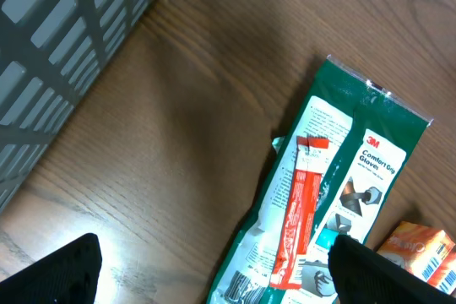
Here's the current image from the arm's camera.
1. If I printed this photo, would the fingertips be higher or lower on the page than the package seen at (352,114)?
Lower
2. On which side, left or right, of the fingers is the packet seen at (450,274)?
right
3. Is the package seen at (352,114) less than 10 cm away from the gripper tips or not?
No
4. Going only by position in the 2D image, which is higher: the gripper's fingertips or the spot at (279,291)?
The gripper's fingertips
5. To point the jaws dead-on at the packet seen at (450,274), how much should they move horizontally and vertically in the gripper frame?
Right: 24.9 cm / down: 16.8 cm
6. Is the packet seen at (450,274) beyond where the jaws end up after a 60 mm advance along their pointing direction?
Yes
